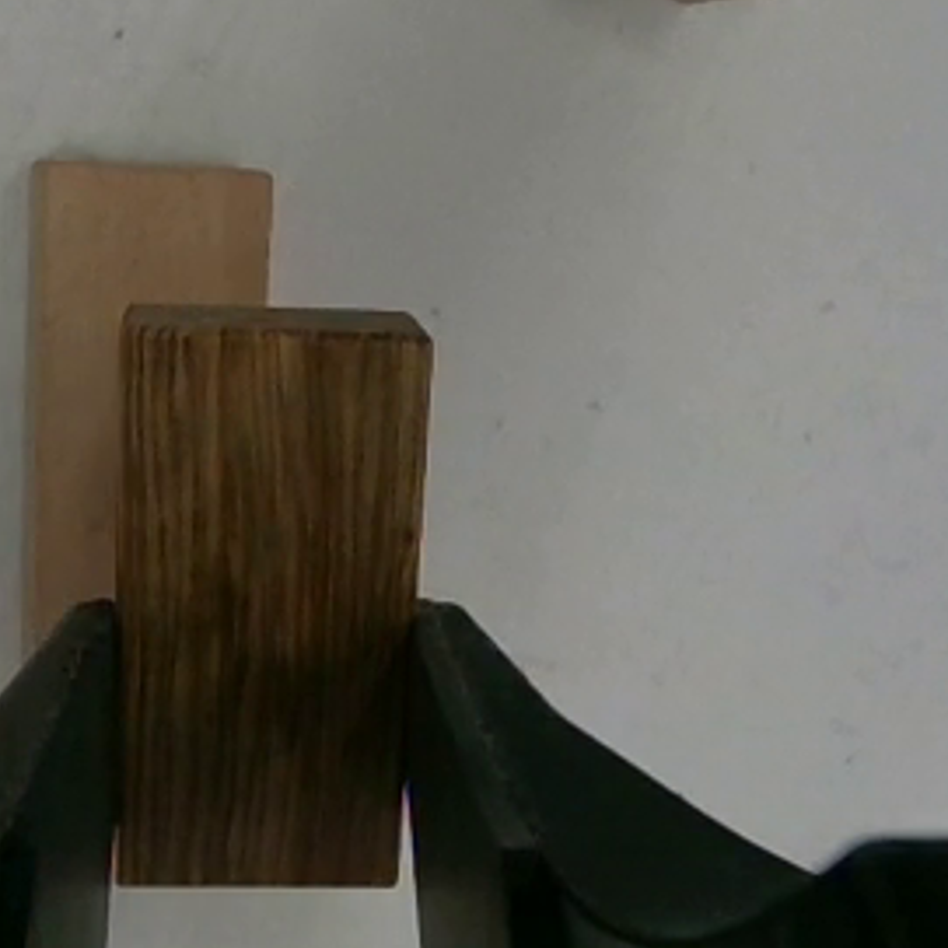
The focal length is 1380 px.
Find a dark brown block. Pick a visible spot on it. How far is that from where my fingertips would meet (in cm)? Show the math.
Where the fingertips would meet: pixel (274, 600), depth ≈ 14.9 cm
Dark brown block: pixel (278, 421), depth ≈ 13.5 cm
Forward = object depth - fingertip depth = 13.5 - 14.9 = -1.4 cm
Right of the fingertips ≈ 0.1 cm
Down from the fingertips ≈ -1.9 cm
Total distance = sqrt(forward^2 + right^2 + down^2) = sqrt((-1.4)^2 + 0.1^2 + (-1.9)^2) = 2.4 cm
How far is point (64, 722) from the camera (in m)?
0.105
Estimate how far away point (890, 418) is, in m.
0.233
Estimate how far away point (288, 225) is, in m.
0.195
